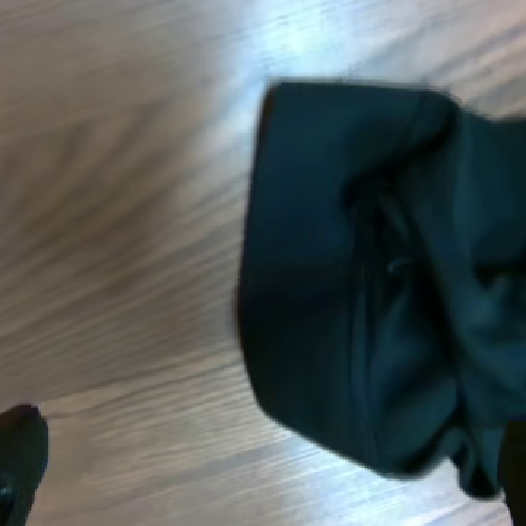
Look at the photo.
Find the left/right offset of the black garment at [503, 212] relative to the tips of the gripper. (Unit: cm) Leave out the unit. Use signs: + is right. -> 10.5
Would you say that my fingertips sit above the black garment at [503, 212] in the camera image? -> no
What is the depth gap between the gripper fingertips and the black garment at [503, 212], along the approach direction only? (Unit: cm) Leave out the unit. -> 13.6
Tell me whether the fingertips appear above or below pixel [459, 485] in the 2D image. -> above
